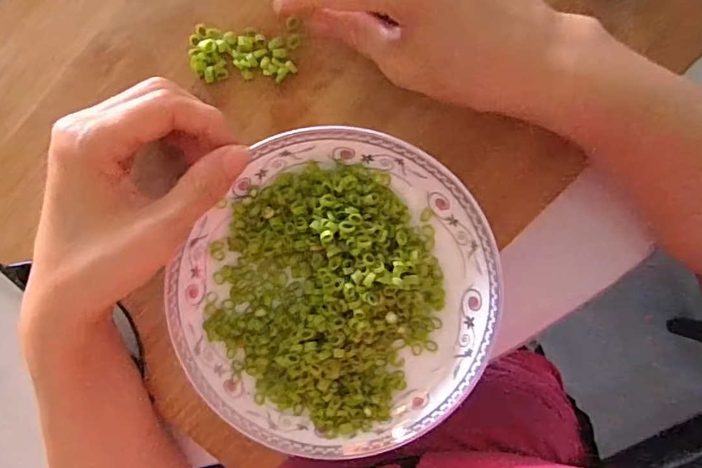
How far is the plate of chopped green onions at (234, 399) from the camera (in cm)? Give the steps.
Opposite edges: (163, 287), (504, 289)
True size ~ 18.6 cm
Size in the image = sqrt((504 - 163)**2 + (289 - 287)**2) = 341 px
Focal length ~ 510 px
Distance from the camera = focal length * true size / size in the image = 510 * 18.6 / 341 = 27.8 cm
